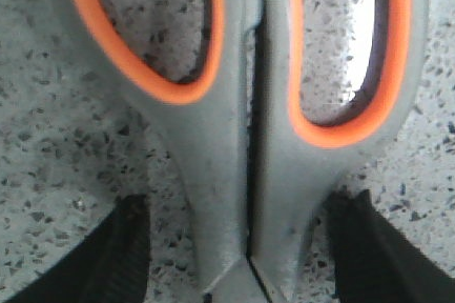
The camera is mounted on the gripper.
TCP delta to the scissors: 1 millimeter right, 8 millimeters down, 3 millimeters forward
